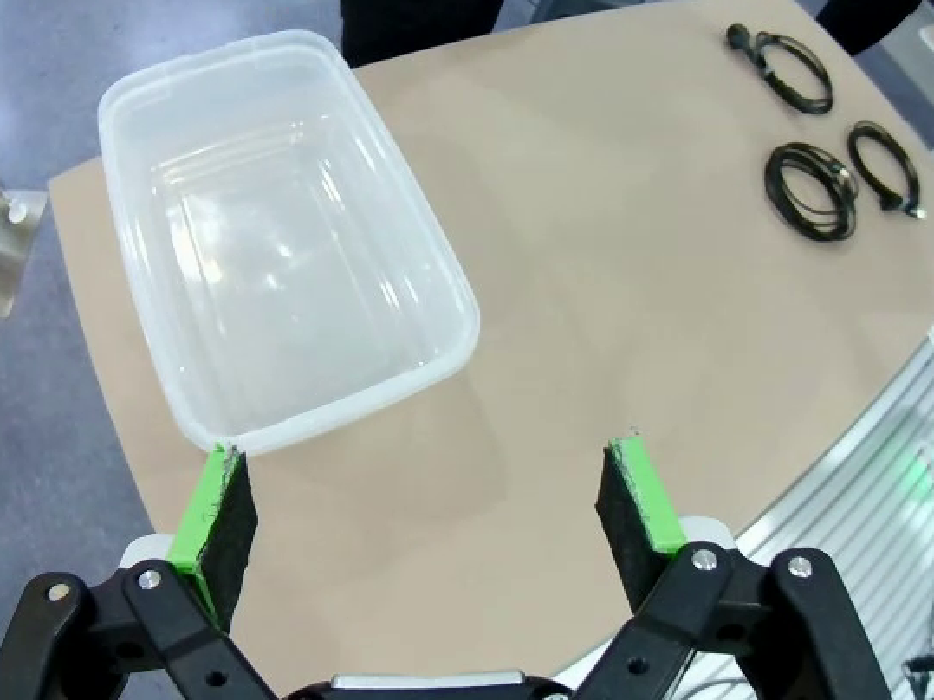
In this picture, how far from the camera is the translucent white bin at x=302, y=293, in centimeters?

51.7 cm

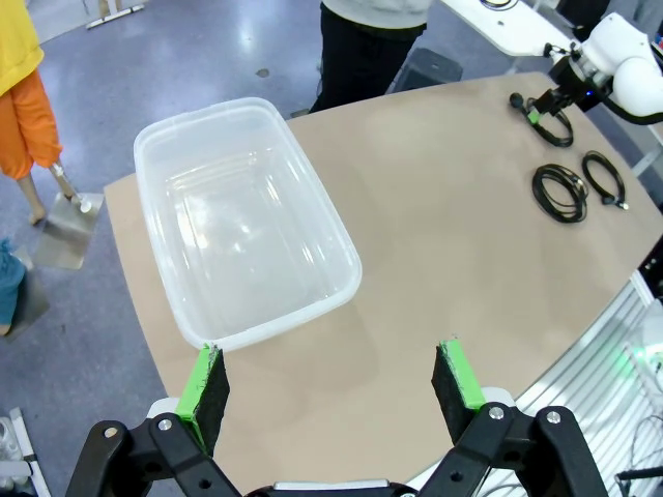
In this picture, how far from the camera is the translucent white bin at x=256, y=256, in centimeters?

51.6 cm

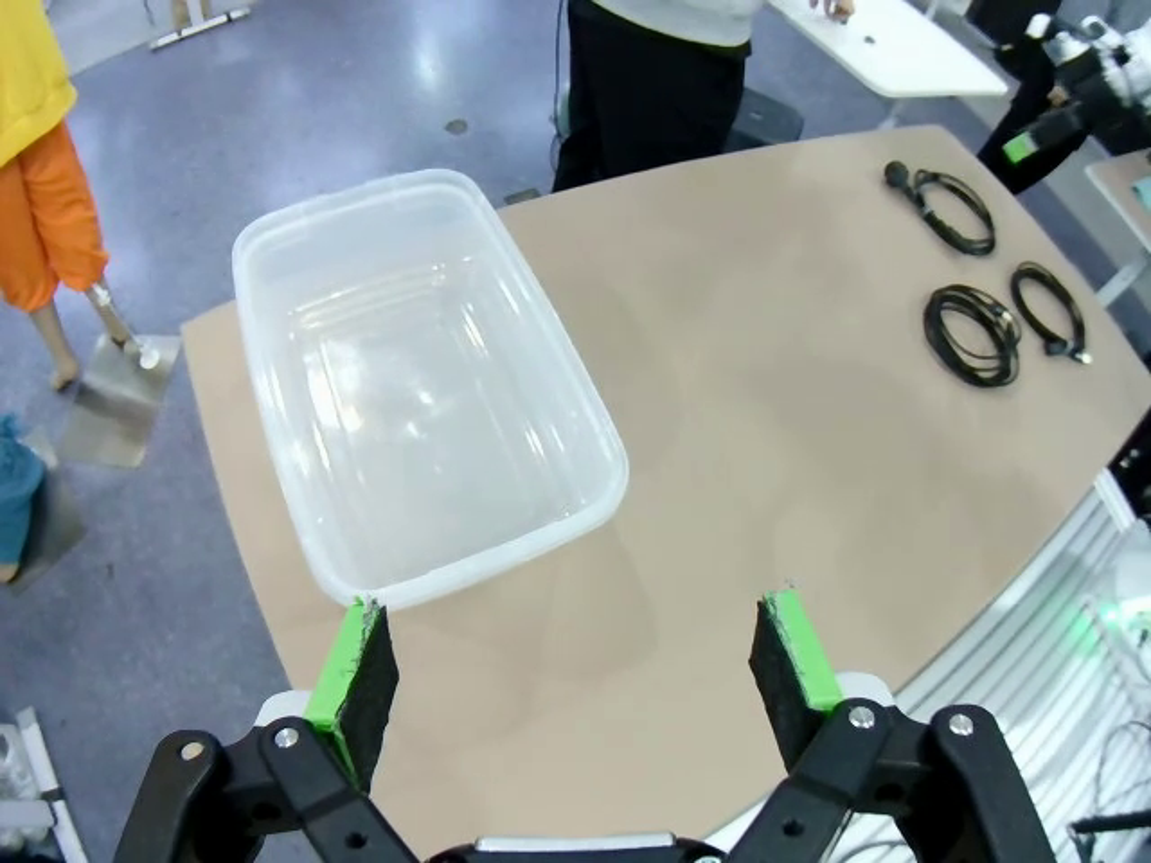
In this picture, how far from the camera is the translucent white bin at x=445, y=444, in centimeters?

51.6 cm

